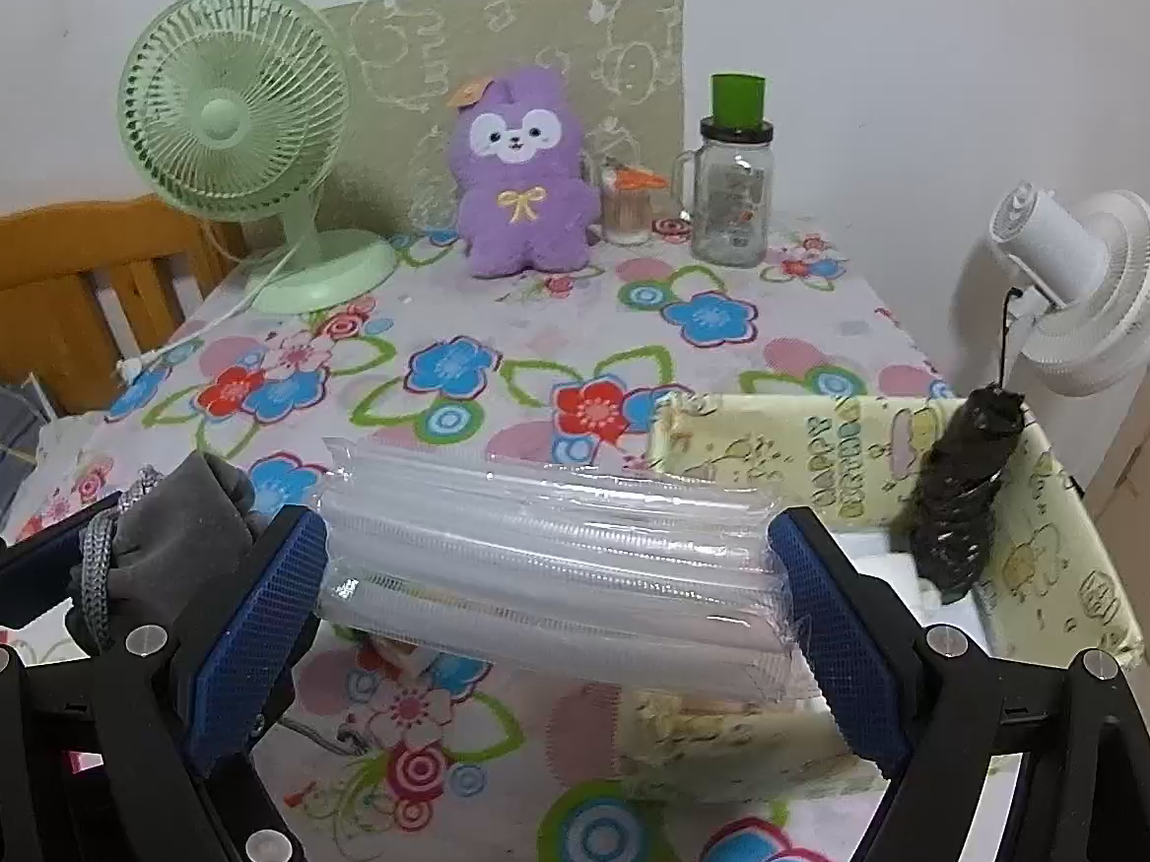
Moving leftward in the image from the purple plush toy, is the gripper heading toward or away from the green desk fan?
Toward.
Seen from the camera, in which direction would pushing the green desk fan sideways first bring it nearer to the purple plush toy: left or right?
Right.
